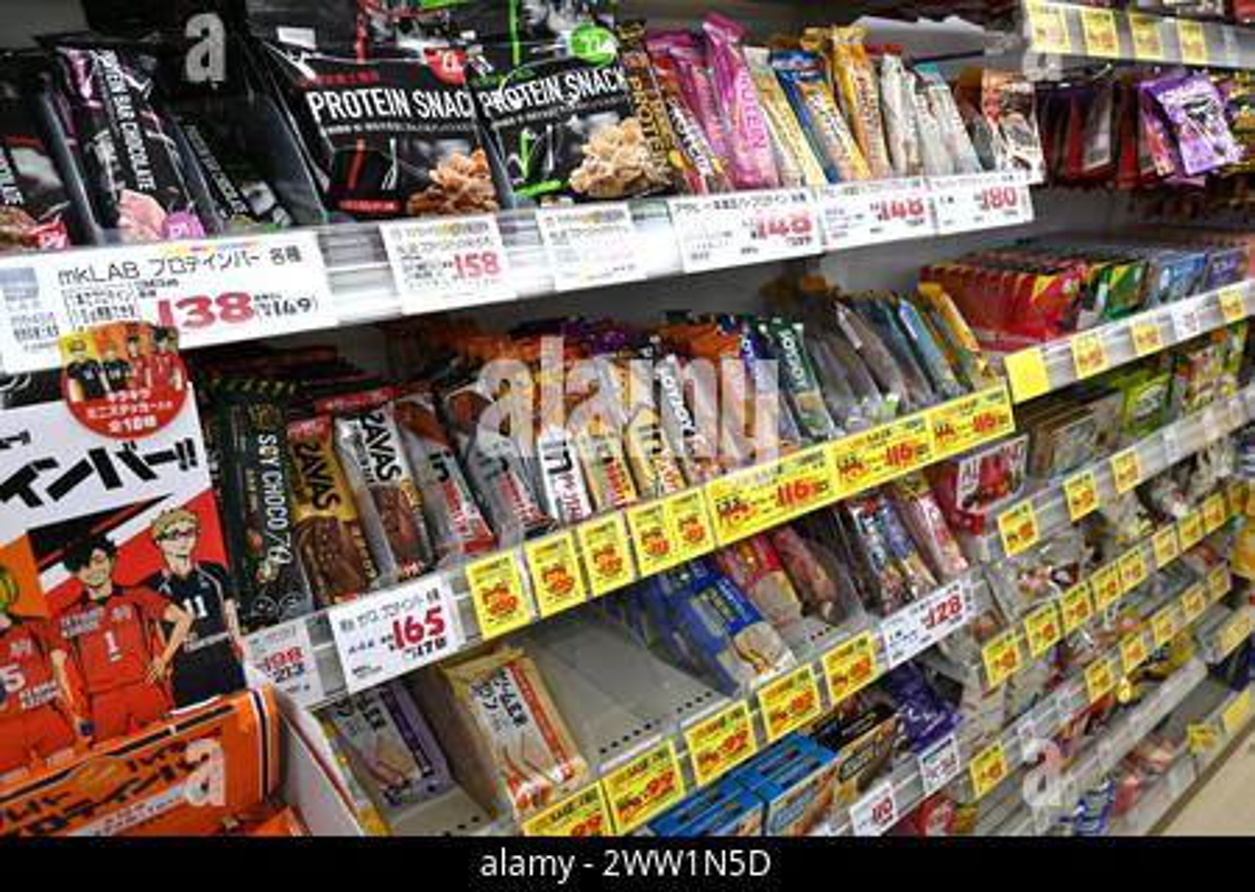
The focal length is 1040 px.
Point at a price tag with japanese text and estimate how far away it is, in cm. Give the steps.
Location: (394, 631)
Endpoints: (341, 656), (455, 606)
Size in pixels = √((455 − 341)² + (656 − 606)²) = 124 px
Real size ≈ 7.8 cm
Depth = focal length × real size / size in pixels = 1040 × 7.8 / 124 = 65.4 cm
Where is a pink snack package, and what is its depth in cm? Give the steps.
Location: (740, 107)
Endpoints: (715, 15), (762, 188)
Size in pixels = √((762 − 715)² + (188 − 15)²) = 179 px
Real size ≈ 14.4 cm
Depth = focal length × real size / size in pixels = 1040 × 14.4 / 179 = 83.7 cm
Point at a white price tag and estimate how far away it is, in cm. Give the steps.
Location: (746, 229)
Endpoints: (676, 232), (818, 221)
Size in pixels = √((818 − 676)² + (232 − 221)²) = 142 px
Real size ≈ 10.6 cm
Depth = focal length × real size / size in pixels = 1040 × 10.6 / 142 = 77.6 cm
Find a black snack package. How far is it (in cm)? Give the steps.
Location: (389, 129)
Endpoints: (266, 45), (497, 202)
Size in pixels = √((497 − 266)² + (202 − 45)²) = 279 px
Real size ≈ 17.3 cm
Depth = focal length × real size / size in pixels = 1040 × 17.3 / 279 = 64.5 cm
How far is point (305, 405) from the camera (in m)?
0.736
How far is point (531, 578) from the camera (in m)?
0.702
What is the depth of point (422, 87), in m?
0.662
